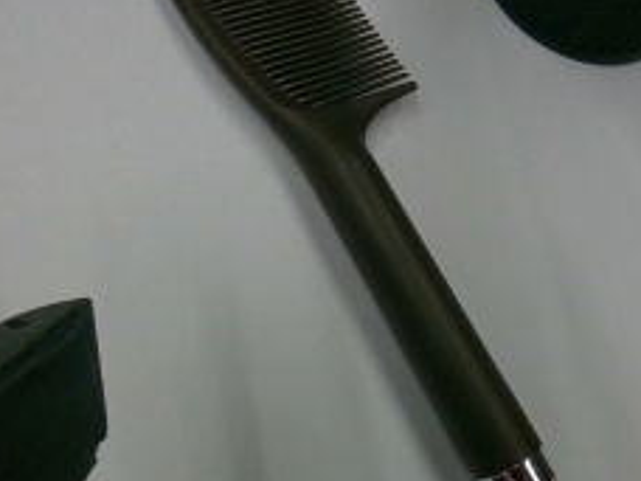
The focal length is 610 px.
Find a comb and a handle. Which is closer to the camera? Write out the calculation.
Comb: at (274, 15), depth ≈ 17.9 cm
Handle: at (479, 412), depth ≈ 14.7 cm
Compare the depths: 14.7 < 17.9
Answer: handle
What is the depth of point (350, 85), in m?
0.177
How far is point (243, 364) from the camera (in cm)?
15.7
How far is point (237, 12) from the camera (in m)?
0.177
